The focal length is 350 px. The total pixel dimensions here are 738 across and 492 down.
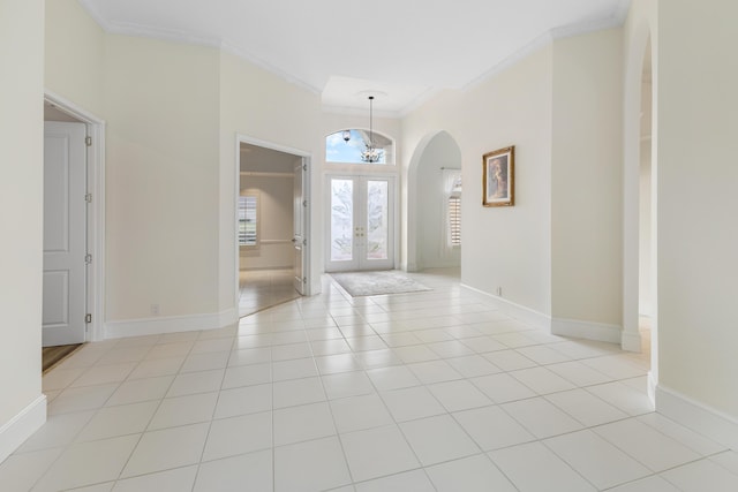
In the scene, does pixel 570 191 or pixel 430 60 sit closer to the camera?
pixel 570 191

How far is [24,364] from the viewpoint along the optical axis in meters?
2.05

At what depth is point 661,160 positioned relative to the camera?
2.28 meters

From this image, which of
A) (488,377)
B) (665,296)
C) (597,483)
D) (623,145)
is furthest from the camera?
(623,145)

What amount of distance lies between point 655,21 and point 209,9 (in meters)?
3.71

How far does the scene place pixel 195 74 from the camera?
3.86 meters

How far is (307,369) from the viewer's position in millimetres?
2953

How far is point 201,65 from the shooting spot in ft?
12.7

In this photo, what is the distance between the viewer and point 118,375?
9.39ft

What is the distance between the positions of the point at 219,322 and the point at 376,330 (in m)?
1.83

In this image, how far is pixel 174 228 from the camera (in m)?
3.85

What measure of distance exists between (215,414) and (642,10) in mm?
4428

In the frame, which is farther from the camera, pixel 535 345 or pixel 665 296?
pixel 535 345

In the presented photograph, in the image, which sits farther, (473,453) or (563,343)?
(563,343)

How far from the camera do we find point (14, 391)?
195 centimetres

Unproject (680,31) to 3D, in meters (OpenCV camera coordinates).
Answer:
(1.93, -1.33, 2.16)

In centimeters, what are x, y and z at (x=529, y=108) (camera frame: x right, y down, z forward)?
(191, -163, 415)

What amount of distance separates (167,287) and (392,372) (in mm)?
2690

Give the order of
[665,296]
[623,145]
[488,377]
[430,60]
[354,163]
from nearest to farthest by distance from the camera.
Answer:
[665,296], [488,377], [623,145], [430,60], [354,163]

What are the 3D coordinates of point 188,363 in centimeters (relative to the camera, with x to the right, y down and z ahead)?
(-159, 104, 309)

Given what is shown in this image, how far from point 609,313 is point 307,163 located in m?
4.45

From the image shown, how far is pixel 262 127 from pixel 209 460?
383cm

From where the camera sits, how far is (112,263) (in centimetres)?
370
